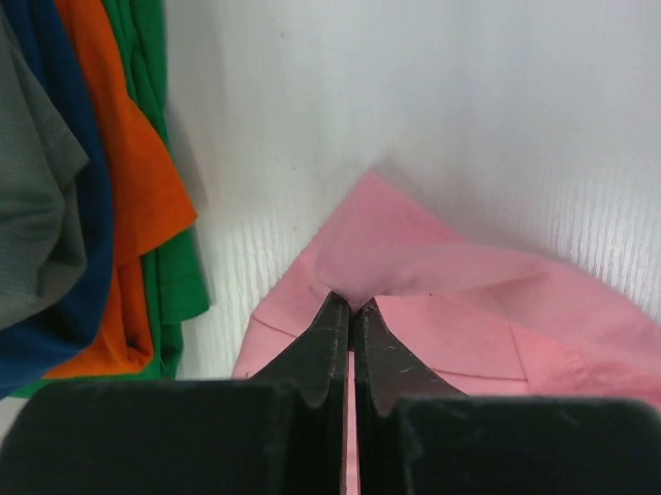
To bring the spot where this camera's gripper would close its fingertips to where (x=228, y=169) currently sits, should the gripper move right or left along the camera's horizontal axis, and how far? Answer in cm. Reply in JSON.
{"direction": "left", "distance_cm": 5.2}

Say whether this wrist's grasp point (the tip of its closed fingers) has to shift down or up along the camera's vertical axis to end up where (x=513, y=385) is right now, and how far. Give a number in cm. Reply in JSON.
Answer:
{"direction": "down", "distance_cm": 4.1}

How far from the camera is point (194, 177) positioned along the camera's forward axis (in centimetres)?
20.6

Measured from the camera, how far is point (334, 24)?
18.1 centimetres

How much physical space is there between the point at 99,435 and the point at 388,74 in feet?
0.57

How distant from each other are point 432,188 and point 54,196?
0.447ft

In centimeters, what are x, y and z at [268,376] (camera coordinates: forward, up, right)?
(8.0, -2.3, -1.1)

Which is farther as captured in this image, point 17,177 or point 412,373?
point 17,177

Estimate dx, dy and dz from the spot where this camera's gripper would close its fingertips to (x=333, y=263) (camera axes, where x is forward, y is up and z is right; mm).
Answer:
(48, 12, -5)

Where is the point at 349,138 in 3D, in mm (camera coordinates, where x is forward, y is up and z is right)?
(188, 46, 8)

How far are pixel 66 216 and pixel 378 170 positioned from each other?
0.381 ft

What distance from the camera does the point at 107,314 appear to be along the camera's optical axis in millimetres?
182

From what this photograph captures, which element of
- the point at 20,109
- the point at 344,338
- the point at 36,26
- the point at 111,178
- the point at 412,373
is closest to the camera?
the point at 412,373

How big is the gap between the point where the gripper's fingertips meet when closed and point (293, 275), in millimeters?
61

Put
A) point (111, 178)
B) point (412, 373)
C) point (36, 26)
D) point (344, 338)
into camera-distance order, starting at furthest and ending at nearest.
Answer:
point (111, 178), point (36, 26), point (344, 338), point (412, 373)

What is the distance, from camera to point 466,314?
7.54 inches

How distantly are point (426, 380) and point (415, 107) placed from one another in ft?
0.43

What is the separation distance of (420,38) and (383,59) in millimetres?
16

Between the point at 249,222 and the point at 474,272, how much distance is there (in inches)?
3.97

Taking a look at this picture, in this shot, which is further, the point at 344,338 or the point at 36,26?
the point at 36,26

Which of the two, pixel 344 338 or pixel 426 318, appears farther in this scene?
pixel 426 318

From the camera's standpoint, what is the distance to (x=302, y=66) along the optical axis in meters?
0.19

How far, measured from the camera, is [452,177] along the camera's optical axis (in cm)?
18.3

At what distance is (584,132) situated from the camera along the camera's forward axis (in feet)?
0.56

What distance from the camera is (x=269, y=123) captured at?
194 mm

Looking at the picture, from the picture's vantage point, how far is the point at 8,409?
25.4cm

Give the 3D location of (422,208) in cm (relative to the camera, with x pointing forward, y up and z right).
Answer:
(18.7, 1.6, 3.9)
